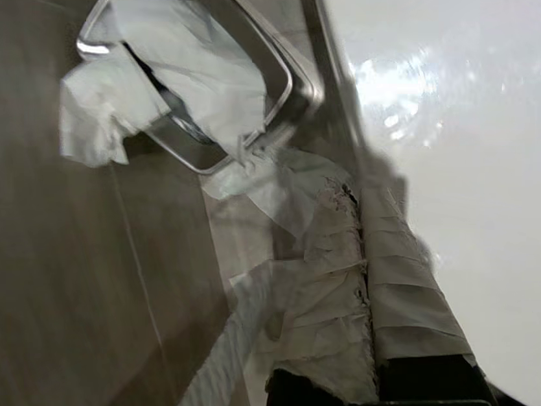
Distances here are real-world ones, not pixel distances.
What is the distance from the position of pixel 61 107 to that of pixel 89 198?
103mm

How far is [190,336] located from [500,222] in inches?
21.15

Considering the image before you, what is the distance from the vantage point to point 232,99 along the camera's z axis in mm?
496

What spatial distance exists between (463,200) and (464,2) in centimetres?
14.5

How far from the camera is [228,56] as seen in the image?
0.496m

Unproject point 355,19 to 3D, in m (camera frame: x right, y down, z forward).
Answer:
(0.063, -0.136, 0.309)

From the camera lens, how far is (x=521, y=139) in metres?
0.302

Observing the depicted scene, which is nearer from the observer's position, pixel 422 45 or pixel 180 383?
pixel 422 45

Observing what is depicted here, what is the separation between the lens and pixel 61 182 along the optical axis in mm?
467

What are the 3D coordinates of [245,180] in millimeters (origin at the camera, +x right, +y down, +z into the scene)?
(-47, -42, 815)

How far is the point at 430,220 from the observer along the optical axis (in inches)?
12.93

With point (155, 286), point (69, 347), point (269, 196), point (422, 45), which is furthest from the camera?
point (269, 196)

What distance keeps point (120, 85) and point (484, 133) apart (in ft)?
1.295

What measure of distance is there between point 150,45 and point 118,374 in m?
0.386

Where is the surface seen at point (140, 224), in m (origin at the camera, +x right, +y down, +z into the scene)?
(-0.181, 0.030, 0.608)

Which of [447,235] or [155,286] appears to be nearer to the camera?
[447,235]

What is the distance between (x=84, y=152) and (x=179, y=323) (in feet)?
1.017

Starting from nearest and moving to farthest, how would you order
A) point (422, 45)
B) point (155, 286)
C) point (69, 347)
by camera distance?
point (422, 45) → point (69, 347) → point (155, 286)

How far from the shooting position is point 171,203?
2.340ft

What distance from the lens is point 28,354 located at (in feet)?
1.264

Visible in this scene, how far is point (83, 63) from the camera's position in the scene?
0.538m

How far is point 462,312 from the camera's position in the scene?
34.0 cm

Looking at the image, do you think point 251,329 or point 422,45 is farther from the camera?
point 251,329
